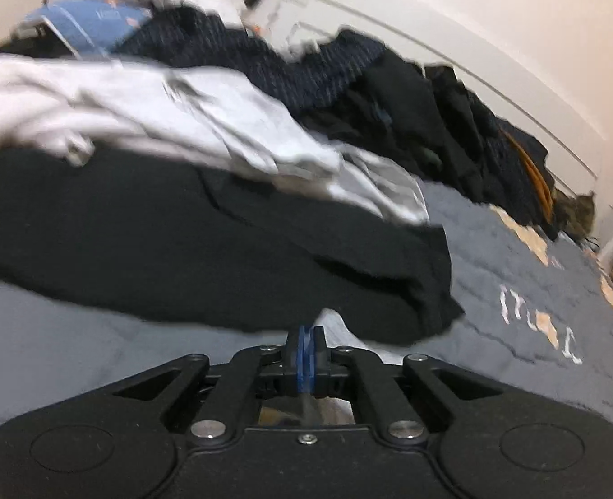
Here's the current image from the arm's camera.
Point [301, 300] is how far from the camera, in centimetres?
Approx. 20.1 cm.
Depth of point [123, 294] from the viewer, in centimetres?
Approx. 15.3 cm.
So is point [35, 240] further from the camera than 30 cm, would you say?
No.
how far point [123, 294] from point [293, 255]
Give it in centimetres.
Approx. 11.3 cm.
